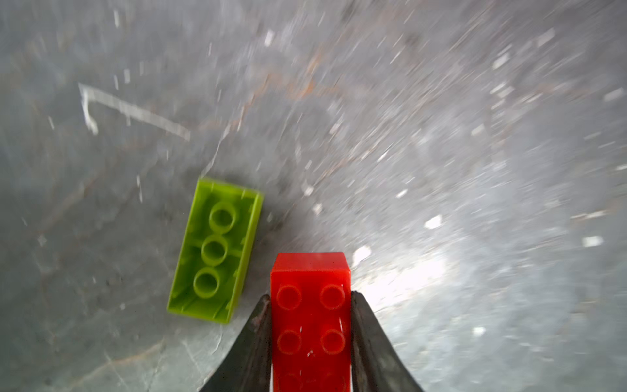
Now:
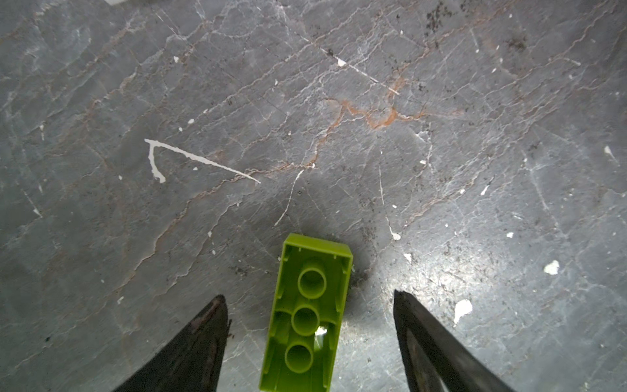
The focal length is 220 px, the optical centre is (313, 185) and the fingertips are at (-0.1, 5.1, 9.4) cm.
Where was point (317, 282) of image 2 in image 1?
[226, 220]
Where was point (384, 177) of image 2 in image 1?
[300, 139]
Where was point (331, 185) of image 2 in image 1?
[254, 143]
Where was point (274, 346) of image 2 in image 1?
[184, 274]
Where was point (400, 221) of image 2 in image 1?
[312, 178]
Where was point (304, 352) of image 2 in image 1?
[211, 279]
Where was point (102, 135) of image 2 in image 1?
[36, 83]
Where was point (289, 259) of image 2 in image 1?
[201, 199]
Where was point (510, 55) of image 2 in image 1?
[406, 49]
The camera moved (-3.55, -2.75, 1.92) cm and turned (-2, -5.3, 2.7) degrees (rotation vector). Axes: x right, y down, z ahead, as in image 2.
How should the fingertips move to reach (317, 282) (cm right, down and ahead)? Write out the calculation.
In image 1: (226, 220)
Lens distortion: small
Corrected for the turn = (226, 220) rotated by (2, 5.3, -2.7) degrees = (251, 215)
Shift in y = 215 − 282 = -67 px
Pixels from centre = 215 − 185 = 30 px
Depth = (focal length × move down − pixels from centre × move ahead) / shift = (220 × (-2.75) − 30 × 1.92) / (-67) = (-605 − 57.6) / (-67) = -662.6 / (-67) = 9.9 cm
Right of the camera ≈ 0.2 cm
Down from the camera ≈ 4.1 cm
From the fingertips = (right, down, depth) − fingertips = (0.2, 4.1, 9.9) − (-0.1, 5.1, 9.4) = (0.3, -1.0, 0.5) cm
Would closing now pinch that exact spot? maybe
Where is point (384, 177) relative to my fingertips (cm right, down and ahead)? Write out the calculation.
In image 1: (300, 139)
Lens distortion: small
Corrected for the turn = (300, 139) rotated by (2, 5.3, -2.7) degrees = (318, 131)
Shift in x = 318 − 384 = -66 px
Pixels from centre = 318 − 313 = 5 px
Depth = (focal length × move right − pixels from centre × move ahead) / shift = (220 × (-3.55) − 5 × 1.92) / (-66) = (-781 − 9.6) / (-66) = -790.6 / (-66) = 12.0 cm
Right of the camera = (x − centre x) × depth / focal length = (384 − 313) × 12.0 / 220 = 3.9 cm
Down from the camera = (y − centre y) × depth / focal length = (177 − 185) × 12.0 / 220 = -0.4 cm
From the fingertips = (right, down, depth) − fingertips = (3.9, -0.4, 12.0) − (-0.1, 5.1, 9.4) = (4.0, -5.5, 2.6) cm
Would closing now pinch that exact spot? no
